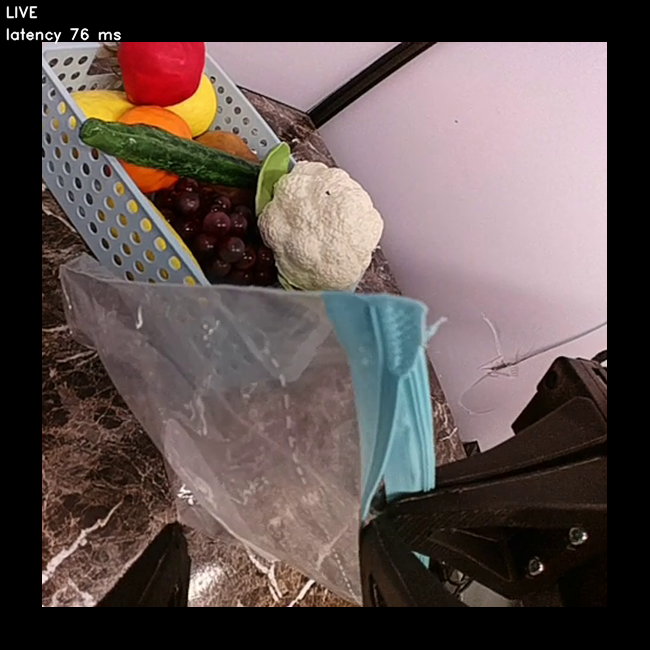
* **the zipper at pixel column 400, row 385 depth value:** 75mm
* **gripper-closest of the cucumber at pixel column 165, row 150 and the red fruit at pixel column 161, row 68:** the cucumber
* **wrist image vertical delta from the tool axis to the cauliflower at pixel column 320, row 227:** up: 33mm
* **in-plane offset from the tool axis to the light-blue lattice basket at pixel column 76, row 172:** left: 130mm, then up: 85mm
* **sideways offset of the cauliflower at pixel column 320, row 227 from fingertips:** right: 38mm
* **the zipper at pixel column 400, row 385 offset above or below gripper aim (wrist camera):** up: 46mm
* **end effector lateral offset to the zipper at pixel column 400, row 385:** right: 24mm
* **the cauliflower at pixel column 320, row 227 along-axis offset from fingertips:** 247mm
